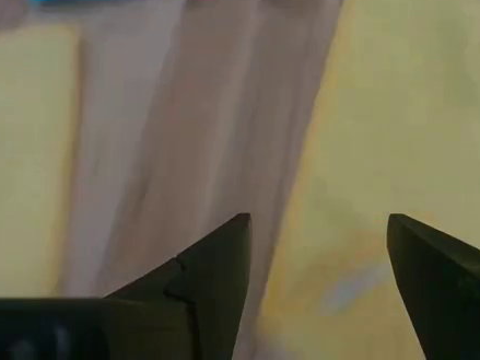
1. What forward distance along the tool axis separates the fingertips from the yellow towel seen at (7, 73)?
approximately 0.099 metres
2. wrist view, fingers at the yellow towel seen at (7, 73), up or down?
up
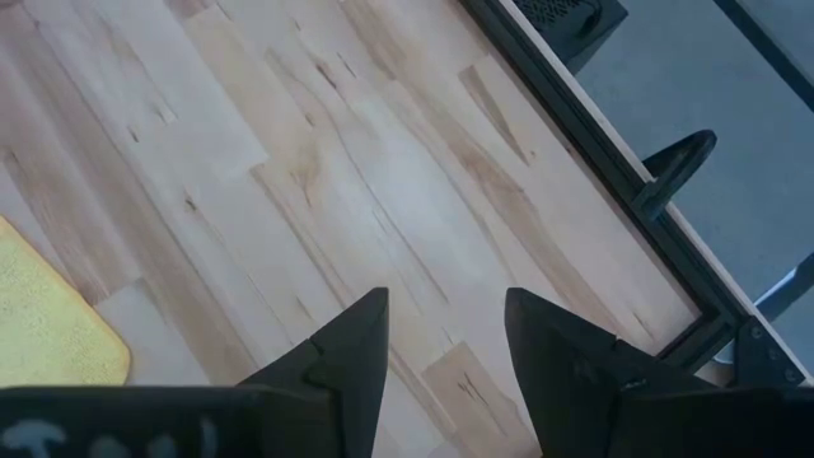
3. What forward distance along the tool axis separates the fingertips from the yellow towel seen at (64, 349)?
approximately 0.155 metres
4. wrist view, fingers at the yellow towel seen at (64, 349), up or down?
down
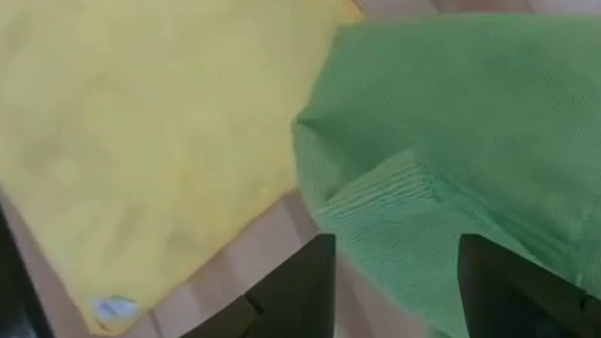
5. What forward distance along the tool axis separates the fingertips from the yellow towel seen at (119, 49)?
approximately 0.229 metres
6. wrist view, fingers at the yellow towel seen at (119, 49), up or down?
up
